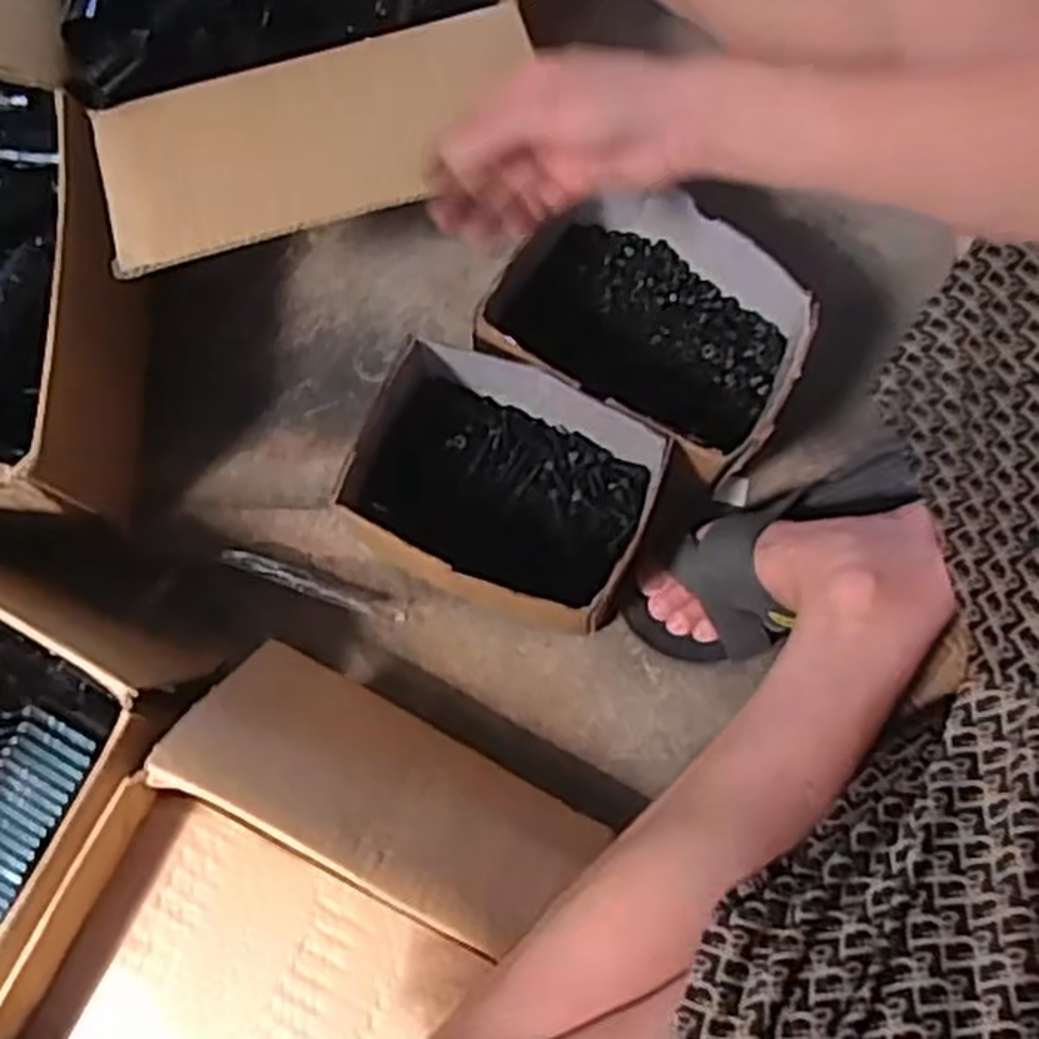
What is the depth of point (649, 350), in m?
0.683
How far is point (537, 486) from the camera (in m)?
0.649
